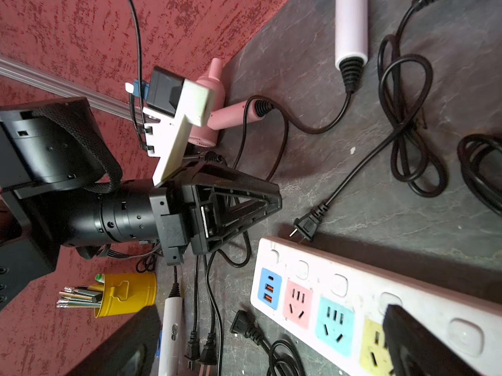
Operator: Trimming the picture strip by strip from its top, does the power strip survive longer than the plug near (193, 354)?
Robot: no
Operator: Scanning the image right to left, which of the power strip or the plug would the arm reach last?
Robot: the plug
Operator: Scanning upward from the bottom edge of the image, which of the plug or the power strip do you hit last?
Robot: the power strip
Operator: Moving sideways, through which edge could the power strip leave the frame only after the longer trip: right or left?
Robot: left
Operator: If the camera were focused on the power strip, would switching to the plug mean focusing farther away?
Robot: yes
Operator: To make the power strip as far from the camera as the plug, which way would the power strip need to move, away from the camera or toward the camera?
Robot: away from the camera
